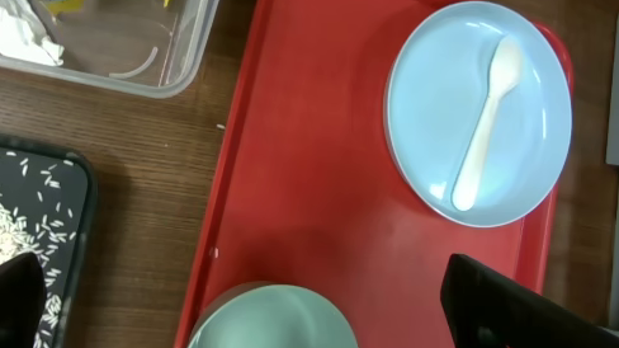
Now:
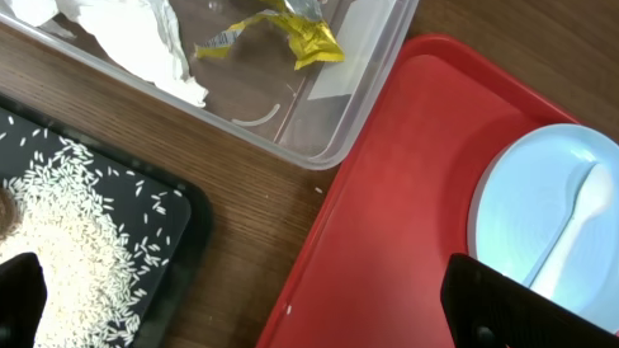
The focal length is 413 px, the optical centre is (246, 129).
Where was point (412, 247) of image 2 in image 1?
[332, 161]
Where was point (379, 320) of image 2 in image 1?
[314, 241]
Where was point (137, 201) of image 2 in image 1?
[26, 180]
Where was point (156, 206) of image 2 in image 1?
[48, 181]
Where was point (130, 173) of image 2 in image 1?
[10, 154]
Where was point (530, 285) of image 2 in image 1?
[458, 177]
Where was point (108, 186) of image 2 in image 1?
out of view
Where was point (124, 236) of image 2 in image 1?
[21, 220]
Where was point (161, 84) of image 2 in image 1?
[7, 50]
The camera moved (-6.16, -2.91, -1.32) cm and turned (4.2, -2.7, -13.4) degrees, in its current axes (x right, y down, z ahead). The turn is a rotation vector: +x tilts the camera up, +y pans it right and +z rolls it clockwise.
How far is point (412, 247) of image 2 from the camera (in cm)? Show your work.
Same point in image 1: (332, 161)
Lens distortion: small
Corrected for the turn = (332, 161) rotated by (-4.2, 2.7, 13.4) degrees = (340, 214)
Disparity in x = 340 − 412 = -72 px
Pixels from centre = 340 − 246 = 94 px
Depth = (focal length × move right − pixels from centre × move ahead) ÷ disparity = (413 × (-6.16) − 94 × (-1.32)) ÷ (-72) = (-2544.08 − (-124.08)) ÷ (-72) = -2420 ÷ (-72) = 33.6 cm
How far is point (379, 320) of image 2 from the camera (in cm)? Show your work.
Same point in image 1: (314, 241)
Lens distortion: small
Corrected for the turn = (314, 241) rotated by (-4.2, 2.7, 13.4) degrees = (303, 291)
Disparity in x = 303 − 379 = -76 px
Pixels from centre = 303 − 246 = 57 px
Depth = (focal length × move right − pixels from centre × move ahead) ÷ disparity = (413 × (-6.16) − 57 × (-1.32)) ÷ (-76) = (-2544.08 − (-75.24)) ÷ (-76) = -2468.84 ÷ (-76) = 32.5 cm
